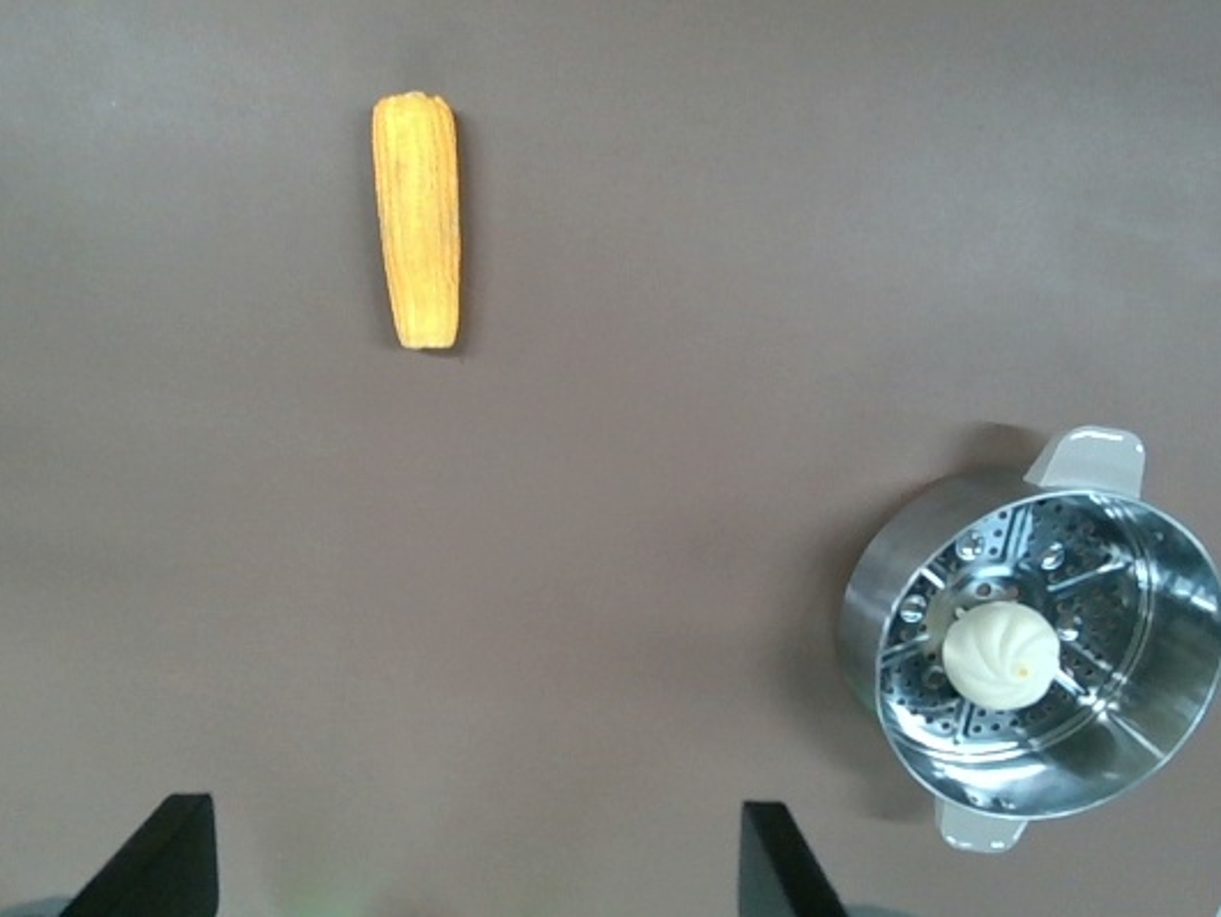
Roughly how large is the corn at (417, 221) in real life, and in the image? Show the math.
Physical size ≈ 15.1 cm
Edge pixels: (412, 93), (423, 346)
Size in the image = √((423 - 412)² + (346 - 93)²) = 253 px
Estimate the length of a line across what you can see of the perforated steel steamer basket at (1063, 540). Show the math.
Physical size ≈ 25.1 cm
Edge pixels: (947, 483), (1129, 787)
Size in the image = √((1129 - 947)² + (787 - 483)²) = 354 px
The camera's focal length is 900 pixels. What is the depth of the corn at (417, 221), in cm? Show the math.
Depth = focal length · physical size / size in the image = 900 · 15.1 / 253 = 53.7 cm
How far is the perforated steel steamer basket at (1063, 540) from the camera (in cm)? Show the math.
Depth = focal length · physical size / size in the image = 900 · 25.1 / 354 = 63.8 cm
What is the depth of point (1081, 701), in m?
0.668
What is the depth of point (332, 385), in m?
0.615
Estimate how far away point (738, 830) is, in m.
0.709
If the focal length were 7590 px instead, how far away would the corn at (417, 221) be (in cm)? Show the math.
Depth = focal length · physical size / size in the image = 7590 · 15.1 / 253 = 453.0 cm
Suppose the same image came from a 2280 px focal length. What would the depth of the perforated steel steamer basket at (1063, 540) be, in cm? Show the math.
Depth = focal length · physical size / size in the image = 2280 · 25.1 / 354 = 161.7 cm
